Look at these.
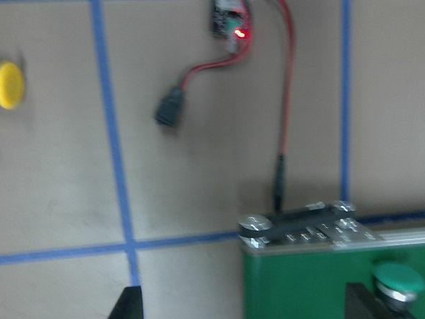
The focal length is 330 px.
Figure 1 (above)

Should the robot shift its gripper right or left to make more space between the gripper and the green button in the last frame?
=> Left.
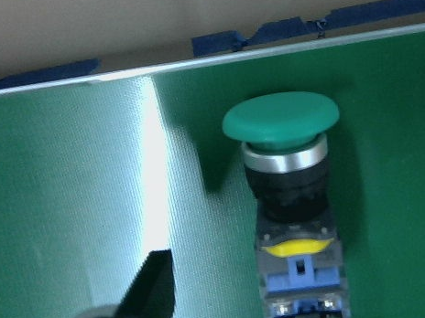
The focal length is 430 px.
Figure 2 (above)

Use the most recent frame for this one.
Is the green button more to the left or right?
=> Right.
